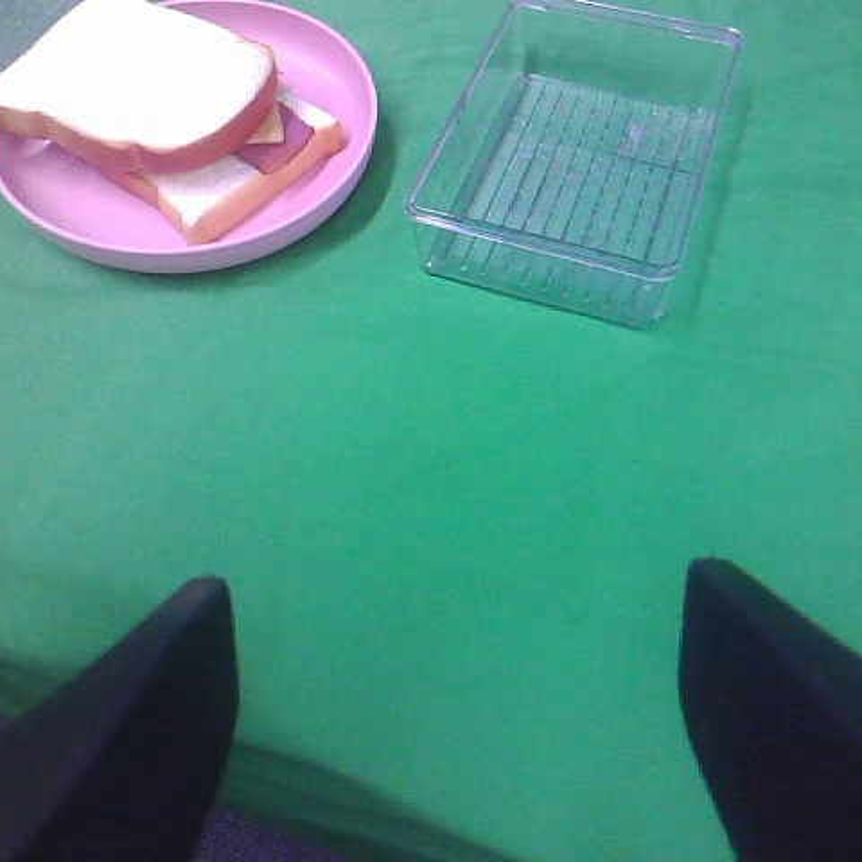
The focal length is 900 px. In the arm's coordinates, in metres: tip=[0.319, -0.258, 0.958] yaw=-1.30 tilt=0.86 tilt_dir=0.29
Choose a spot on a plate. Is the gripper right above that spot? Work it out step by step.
Plate: pixel (79, 211)
Where the gripper would land: (442, 795)
Error right in the image ≈ -0.187 m
Error up in the image ≈ 0.282 m
Image right, in the arm's axes = (cos(yaw), sin(yaw)) = (cos(-1.30), sin(-1.30)) = (0.267, -0.964)
Image up, in the arm's axes = (-sin(yaw), cos(yaw)) = (0.964, 0.267)
Move = error right × image right + error up × image up = -0.187 × (0.267, -0.964) + 0.282 × (0.964, 0.267) = (0.222, 0.256) m
New position = tip + move = (0.319, -0.258) + (0.222, 0.256) = (0.541, -0.002) m
Length of the move = √(0.222² + 0.256²) = 0.339 m
Lined up (within 0.02 m)? 0.339 ≥ 0.02, so no
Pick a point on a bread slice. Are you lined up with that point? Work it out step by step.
Bread slice: pixel (140, 85)
Where the gripper would land: (442, 795)
Error right in the image ≈ -0.154 m
Error up in the image ≈ 0.338 m
Image right, in the arm's axes = (cos(yaw), sin(yaw)) = (cos(-1.30), sin(-1.30)) = (0.267, -0.964)
Image up, in the arm's axes = (-sin(yaw), cos(yaw)) = (0.964, 0.267)
Move = error right × image right + error up × image up = -0.154 × (0.267, -0.964) + 0.338 × (0.964, 0.267) = (0.285, 0.239) m
New position = tip + move = (0.319, -0.258) + (0.285, 0.239) = (0.604, -0.019) m
Length of the move = √(0.285² + 0.239²) = 0.372 m
Lined up (within 0.02 m)? 0.372 ≥ 0.02, so no
